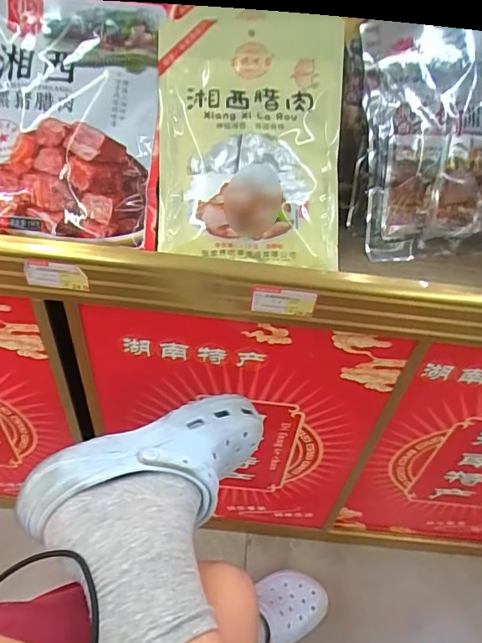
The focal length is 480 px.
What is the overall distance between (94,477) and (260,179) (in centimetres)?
34.5

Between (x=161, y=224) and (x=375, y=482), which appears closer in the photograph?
(x=161, y=224)

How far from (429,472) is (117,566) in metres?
0.589

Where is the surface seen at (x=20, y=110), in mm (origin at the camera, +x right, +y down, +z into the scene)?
(-234, -224, 506)

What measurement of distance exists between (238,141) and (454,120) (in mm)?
231

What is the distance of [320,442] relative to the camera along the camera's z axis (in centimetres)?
75.1

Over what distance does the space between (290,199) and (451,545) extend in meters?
0.851

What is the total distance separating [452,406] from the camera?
0.666 m

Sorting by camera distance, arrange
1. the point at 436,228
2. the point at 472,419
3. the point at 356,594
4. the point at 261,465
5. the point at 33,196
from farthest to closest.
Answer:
the point at 356,594, the point at 261,465, the point at 472,419, the point at 436,228, the point at 33,196

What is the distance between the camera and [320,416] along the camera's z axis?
27.44 inches

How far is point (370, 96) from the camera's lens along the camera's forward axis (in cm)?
51.9

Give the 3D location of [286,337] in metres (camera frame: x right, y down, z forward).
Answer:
(0.056, 0.020, 0.589)

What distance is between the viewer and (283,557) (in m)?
0.992

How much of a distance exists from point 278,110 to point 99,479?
41.5 centimetres

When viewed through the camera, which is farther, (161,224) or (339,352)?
(339,352)

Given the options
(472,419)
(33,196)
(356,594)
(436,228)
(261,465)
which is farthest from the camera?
(356,594)

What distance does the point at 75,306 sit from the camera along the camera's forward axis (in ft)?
1.873

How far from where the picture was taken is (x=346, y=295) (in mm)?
502

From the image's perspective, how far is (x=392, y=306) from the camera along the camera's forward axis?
51.4 cm

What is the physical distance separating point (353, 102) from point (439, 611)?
95.3 centimetres

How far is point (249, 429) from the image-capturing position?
565mm

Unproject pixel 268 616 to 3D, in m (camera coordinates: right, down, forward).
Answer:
(0.046, 0.502, 0.813)

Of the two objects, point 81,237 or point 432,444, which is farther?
point 432,444
